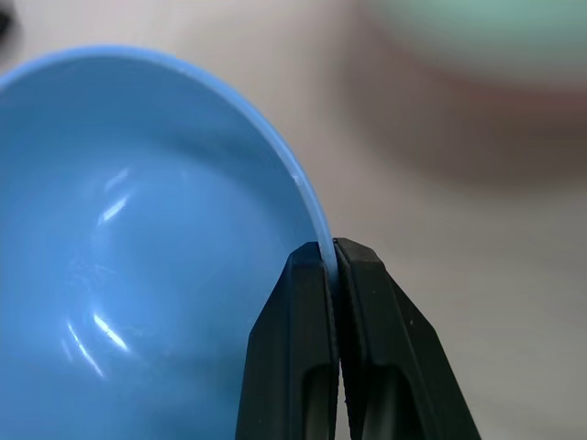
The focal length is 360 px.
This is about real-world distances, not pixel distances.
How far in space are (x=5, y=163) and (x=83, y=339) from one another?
0.072m

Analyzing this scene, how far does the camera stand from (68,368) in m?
0.140

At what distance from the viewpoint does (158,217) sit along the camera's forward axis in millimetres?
134

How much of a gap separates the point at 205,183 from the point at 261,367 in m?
0.080

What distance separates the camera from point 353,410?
6.9 cm

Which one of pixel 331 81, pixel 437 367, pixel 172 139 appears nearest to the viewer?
pixel 437 367

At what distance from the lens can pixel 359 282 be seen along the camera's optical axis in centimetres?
7.1

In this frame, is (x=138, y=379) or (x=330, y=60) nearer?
(x=138, y=379)

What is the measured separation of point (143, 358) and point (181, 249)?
0.158ft

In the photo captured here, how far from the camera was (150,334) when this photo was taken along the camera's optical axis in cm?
14.0

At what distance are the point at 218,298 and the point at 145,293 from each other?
0.032 meters

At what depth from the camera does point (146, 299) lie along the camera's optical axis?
5.46 inches

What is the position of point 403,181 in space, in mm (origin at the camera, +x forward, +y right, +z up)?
(167, 50, 19)

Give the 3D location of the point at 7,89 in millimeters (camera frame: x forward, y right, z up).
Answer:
(96, -77, 36)

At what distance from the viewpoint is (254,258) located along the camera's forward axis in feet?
0.400

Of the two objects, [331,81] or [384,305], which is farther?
[331,81]

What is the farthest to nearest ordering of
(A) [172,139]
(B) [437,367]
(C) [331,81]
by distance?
(C) [331,81] > (A) [172,139] > (B) [437,367]

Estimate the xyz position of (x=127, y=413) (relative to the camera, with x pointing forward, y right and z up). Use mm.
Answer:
(136, -64, -74)

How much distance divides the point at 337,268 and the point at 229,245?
55 mm

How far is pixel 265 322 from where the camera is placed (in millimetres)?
66

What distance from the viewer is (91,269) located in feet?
0.467

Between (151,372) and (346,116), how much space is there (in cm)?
14.8

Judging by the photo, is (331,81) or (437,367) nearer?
(437,367)
